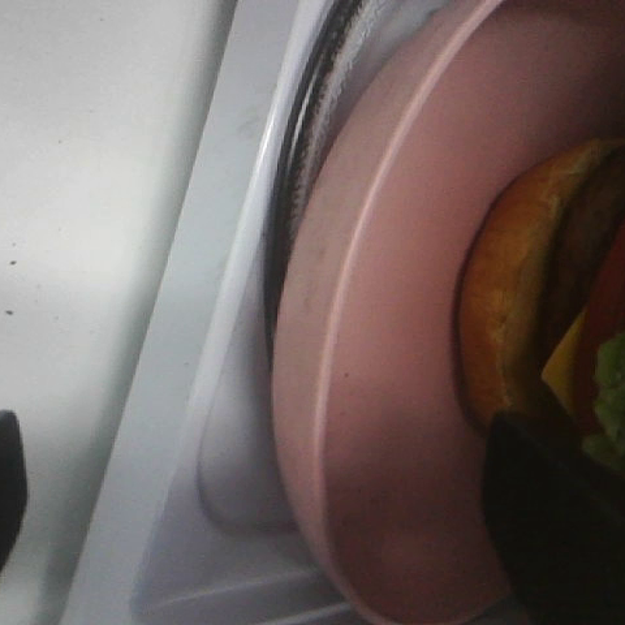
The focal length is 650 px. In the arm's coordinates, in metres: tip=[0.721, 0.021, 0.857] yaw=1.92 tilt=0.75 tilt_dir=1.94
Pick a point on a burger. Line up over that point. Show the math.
Burger: at (578, 293)
Going straight down, the gripper lands at: (47, 326)
Gap right in the image ≈ 0.122 m
Gap up in the image ≈ 0.005 m
Image right, in the arm's axes = (cos(yaw), sin(yaw)) = (cos(1.92), sin(1.92)) = (-0.342, 0.940)
Image up, in the arm's axes = (-sin(yaw), cos(yaw)) = (-0.940, -0.342)
Move = gap right × image right + gap up × image up = 0.122 × (-0.342, 0.940) + 0.005 × (-0.940, -0.342) = (-0.046, 0.113) m
Target = tip + move = (0.721, 0.021) + (-0.046, 0.113) = (0.675, 0.134) m
Distance to move = √((-0.046)² + 0.113²) = 0.122 m
Already lined up (within 0.02 m)? 0.122 ≥ 0.02, so no
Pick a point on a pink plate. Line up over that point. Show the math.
Pink plate: at (500, 83)
Going straight down, the gripper lands at: (47, 326)
Gap right in the image ≈ 0.121 m
Gap up in the image ≈ 0.062 m
Image right, in the arm's axes = (cos(yaw), sin(yaw)) = (cos(1.92), sin(1.92)) = (-0.342, 0.940)
Image up, in the arm's axes = (-sin(yaw), cos(yaw)) = (-0.940, -0.342)
Move = gap right × image right + gap up × image up = 0.121 × (-0.342, 0.940) + 0.062 × (-0.940, -0.342) = (-0.100, 0.093) m
Target = tip + move = (0.721, 0.021) + (-0.100, 0.093) = (0.621, 0.114) m
Distance to move = √((-0.100)² + 0.093²) = 0.137 m
Already lined up (within 0.02 m)? 0.137 ≥ 0.02, so no
